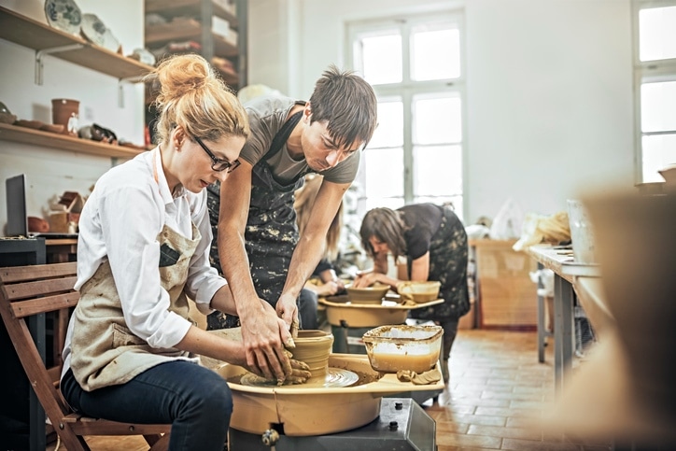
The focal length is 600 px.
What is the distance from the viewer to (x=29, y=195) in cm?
336

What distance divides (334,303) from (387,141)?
3434mm

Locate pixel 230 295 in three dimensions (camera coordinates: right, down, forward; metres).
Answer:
(-0.28, 0.18, 1.59)

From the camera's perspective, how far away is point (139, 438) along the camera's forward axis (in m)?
2.34

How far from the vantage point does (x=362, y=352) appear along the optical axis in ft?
9.32

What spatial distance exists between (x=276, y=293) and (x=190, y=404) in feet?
3.15

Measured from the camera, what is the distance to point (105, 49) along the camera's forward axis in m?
3.55

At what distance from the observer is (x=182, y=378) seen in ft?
3.91

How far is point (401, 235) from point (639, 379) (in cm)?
237

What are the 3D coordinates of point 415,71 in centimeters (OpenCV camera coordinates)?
(77, -153, 599)

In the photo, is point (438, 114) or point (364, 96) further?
point (438, 114)

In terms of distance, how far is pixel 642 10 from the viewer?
524cm

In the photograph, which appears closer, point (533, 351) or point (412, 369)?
point (412, 369)

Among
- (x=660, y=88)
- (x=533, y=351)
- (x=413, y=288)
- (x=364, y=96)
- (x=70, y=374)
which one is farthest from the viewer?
(x=660, y=88)

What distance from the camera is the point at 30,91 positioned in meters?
3.41

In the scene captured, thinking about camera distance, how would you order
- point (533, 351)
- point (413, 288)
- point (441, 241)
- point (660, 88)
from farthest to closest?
1. point (660, 88)
2. point (533, 351)
3. point (441, 241)
4. point (413, 288)

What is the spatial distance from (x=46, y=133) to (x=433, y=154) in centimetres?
368

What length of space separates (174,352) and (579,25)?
5.06 m

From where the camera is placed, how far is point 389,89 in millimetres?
6051

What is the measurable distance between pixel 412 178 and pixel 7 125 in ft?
12.3

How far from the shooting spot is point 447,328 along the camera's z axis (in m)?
3.29

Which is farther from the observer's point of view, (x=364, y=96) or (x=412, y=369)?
(x=364, y=96)

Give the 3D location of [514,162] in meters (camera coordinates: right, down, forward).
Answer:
(1.61, -0.57, 5.54)
